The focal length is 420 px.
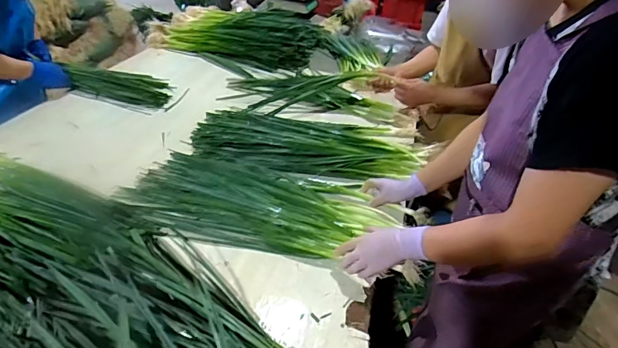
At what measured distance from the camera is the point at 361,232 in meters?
0.988

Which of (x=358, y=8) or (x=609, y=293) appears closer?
(x=609, y=293)

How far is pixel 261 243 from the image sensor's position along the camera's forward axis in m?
0.939

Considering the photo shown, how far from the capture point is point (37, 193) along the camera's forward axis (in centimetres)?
99.7

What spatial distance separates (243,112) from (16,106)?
77.8 centimetres

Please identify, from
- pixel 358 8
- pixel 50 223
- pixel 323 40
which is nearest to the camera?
pixel 50 223

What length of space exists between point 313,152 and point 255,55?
868 mm

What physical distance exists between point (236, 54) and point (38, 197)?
120.1 cm

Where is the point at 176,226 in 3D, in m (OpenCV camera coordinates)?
(-0.304, 0.121, 0.973)

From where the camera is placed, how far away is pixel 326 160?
1269 millimetres

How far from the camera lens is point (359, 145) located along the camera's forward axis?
4.318ft

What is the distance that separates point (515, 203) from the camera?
0.662 m

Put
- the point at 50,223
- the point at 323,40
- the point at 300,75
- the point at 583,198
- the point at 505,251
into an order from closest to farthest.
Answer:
the point at 583,198 < the point at 505,251 < the point at 50,223 < the point at 300,75 < the point at 323,40

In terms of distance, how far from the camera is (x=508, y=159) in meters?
0.737

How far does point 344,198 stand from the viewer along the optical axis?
1.173m

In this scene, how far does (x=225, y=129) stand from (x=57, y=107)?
0.633 metres

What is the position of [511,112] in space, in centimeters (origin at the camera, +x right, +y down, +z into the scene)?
(34.8, -10.6, 73.0)

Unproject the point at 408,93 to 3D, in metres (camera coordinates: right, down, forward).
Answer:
(0.321, -0.259, 1.375)

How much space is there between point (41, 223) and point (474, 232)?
84.5 cm

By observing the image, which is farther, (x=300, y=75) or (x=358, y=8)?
(x=358, y=8)

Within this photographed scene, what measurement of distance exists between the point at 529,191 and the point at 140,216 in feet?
2.582

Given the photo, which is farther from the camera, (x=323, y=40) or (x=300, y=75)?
(x=323, y=40)

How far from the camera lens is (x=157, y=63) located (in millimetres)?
1847
